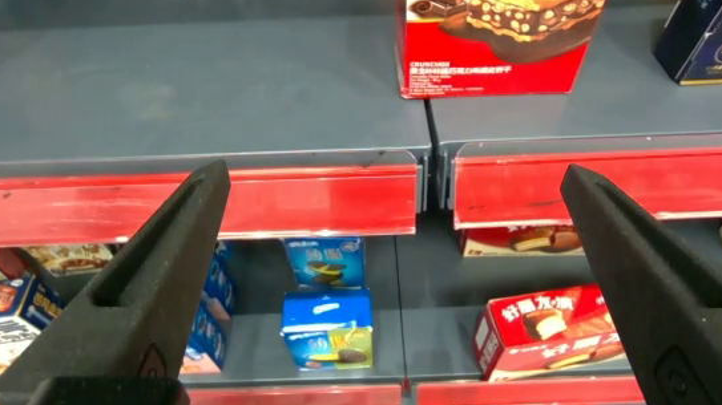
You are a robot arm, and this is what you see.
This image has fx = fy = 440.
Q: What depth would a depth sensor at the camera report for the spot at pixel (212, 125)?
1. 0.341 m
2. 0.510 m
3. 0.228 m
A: 3
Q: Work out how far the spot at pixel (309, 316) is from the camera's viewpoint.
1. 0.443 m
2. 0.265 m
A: 1
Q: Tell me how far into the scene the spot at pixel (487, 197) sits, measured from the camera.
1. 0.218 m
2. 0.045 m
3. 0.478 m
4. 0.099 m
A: 1
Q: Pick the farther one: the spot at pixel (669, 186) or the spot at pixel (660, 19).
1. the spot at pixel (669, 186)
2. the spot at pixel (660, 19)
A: 2
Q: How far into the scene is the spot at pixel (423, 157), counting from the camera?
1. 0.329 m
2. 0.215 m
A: 2
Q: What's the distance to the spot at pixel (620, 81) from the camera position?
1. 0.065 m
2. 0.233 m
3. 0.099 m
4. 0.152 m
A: 2
